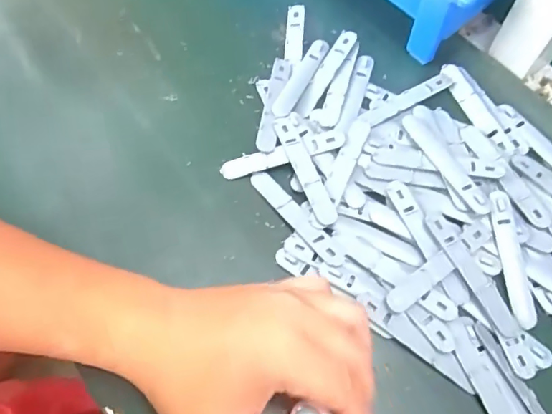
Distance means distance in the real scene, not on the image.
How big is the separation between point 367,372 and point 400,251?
0.326 ft

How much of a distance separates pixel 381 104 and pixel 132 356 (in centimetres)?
27.0

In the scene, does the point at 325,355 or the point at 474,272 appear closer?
the point at 325,355

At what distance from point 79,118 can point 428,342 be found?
0.32 metres

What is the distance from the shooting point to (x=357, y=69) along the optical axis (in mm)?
423

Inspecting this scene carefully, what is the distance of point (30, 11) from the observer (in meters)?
0.45

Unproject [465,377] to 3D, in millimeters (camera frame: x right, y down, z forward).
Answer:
(121, 109, 321)

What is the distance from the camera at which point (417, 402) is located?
12.52 inches

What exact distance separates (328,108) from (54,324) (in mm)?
256

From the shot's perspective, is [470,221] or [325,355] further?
[470,221]

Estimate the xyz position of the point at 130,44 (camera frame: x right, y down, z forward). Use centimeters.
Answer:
(-12.5, -14.0, 43.4)

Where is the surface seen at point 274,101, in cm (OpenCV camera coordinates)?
(-0.1, -8.5, 40.1)

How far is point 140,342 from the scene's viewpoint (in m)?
0.26

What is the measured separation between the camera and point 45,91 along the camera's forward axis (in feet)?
1.40

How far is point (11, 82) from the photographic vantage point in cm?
42.5

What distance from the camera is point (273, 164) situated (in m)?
0.38

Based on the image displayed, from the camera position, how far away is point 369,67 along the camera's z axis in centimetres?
42.5

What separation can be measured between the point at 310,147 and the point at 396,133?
0.07 metres

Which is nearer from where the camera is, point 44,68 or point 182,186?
point 182,186

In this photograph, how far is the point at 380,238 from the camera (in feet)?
1.17

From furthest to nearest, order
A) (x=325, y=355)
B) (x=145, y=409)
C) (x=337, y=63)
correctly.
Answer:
(x=337, y=63)
(x=145, y=409)
(x=325, y=355)

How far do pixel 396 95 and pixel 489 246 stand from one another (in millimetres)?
143

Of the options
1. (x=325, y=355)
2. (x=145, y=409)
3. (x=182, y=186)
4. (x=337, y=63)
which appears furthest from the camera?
(x=337, y=63)
